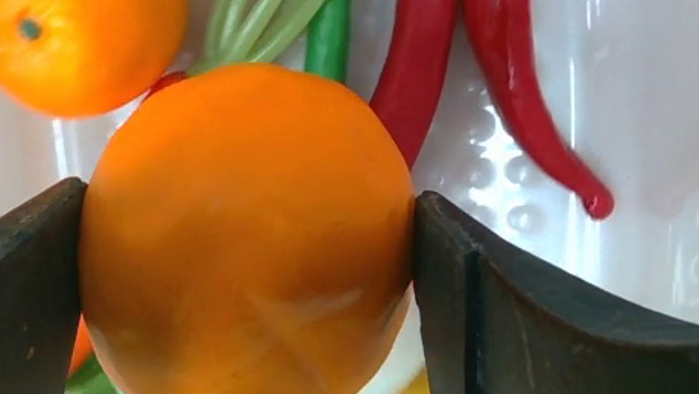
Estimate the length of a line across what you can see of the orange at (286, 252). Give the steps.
Real size ≈ 6.3 cm
Edge pixels: (81, 244), (409, 258)
Apparent size = √((409 - 81)² + (258 - 244)²) = 328 px
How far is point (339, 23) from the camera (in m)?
0.224
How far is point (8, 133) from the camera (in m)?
0.251
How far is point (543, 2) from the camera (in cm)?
22.0
